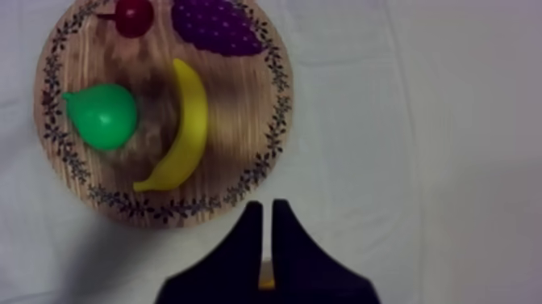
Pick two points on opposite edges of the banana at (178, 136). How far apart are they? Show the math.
Real size ≈ 12.2 cm
Endpoints: (161, 190), (198, 76)
Size in pixels = √((198 - 161)² + (190 - 76)²) = 120 px
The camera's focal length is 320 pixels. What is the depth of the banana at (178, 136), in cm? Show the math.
Distance = focal length × real size / size in pixels = 320 × 12.2 / 120 = 32.5 cm
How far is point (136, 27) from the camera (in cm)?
28.5
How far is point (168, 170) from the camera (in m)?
0.30
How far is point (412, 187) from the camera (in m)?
0.48
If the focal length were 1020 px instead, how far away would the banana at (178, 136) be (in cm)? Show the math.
Distance = focal length × real size / size in pixels = 1020 × 12.2 / 120 = 103.7 cm
